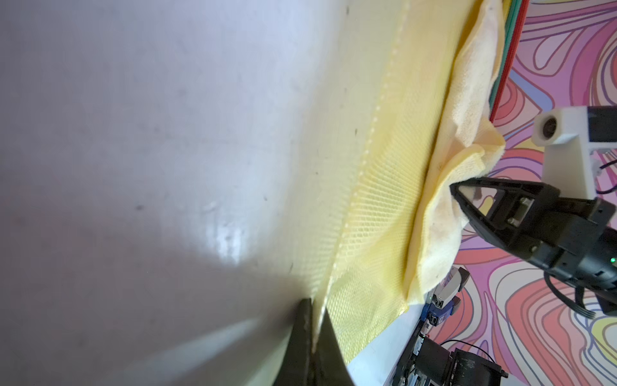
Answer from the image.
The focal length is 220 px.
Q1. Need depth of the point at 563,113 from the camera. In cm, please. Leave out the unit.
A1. 20.4

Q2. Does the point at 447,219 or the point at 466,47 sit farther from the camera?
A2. point at 447,219

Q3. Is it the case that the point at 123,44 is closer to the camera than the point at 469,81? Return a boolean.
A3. true

